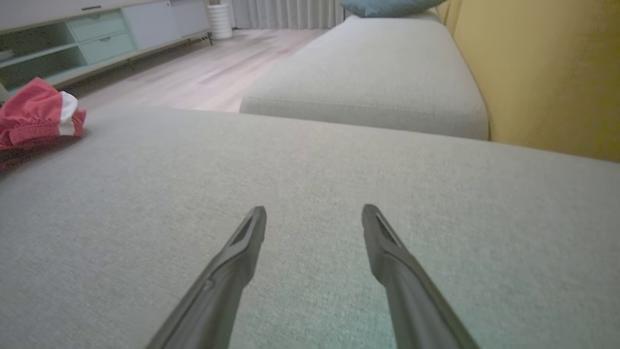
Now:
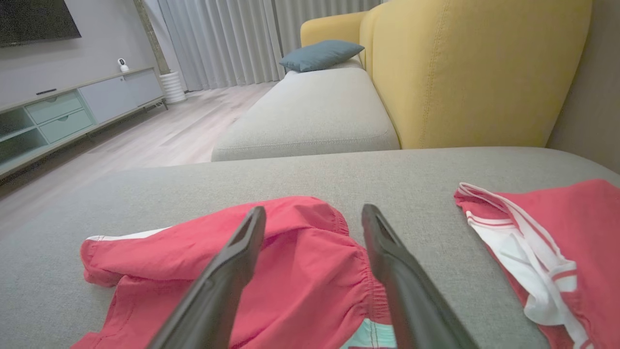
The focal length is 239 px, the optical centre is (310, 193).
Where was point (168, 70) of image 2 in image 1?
[218, 1]
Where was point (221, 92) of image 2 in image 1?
[270, 33]
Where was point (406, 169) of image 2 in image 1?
[537, 188]
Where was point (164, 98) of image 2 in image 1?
[210, 32]
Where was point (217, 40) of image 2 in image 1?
out of view
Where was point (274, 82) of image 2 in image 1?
[329, 28]
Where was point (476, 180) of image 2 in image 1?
out of view
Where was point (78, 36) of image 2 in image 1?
out of view
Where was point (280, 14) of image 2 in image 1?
out of view
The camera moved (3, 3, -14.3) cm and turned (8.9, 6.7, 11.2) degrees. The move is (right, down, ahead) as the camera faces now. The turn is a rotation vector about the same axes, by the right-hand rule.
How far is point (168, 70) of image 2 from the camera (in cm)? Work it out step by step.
Same point in image 1: (218, 1)
Lens distortion: small
Without the rotation = (218, 1) rotated by (-8.9, -6.7, -11.2) degrees = (164, 69)
Shift in x = 164 - 168 = -4 px, too small to triangulate
Depth ≈ 313.0 cm
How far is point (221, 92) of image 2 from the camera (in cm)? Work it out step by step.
Same point in image 1: (270, 33)
Lens distortion: small
Without the rotation = (270, 33) rotated by (-8.9, -6.7, -11.2) degrees = (220, 90)
Shift in y = 90 - 92 = -2 px, too small to triangulate
Depth ≈ 342.4 cm
